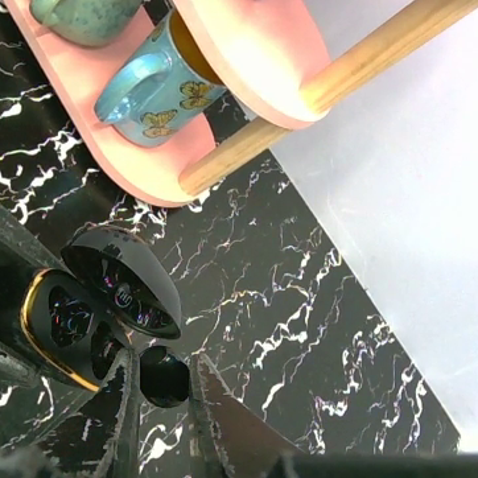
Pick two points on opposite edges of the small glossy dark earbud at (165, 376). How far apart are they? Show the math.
Physical size: about 1.7 cm
Opposite edges: (165, 346), (165, 407)
Apparent size = 407 - 346 = 61 px
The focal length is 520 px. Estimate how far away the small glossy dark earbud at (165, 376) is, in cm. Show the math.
Depth = focal length * physical size / apparent size = 520 * 1.7 / 61 = 14.5 cm
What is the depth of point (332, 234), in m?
0.772
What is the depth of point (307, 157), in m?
0.728
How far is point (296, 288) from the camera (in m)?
0.684
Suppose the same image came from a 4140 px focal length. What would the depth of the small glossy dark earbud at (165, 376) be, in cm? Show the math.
Depth = focal length * physical size / apparent size = 4140 * 1.7 / 61 = 115.4 cm
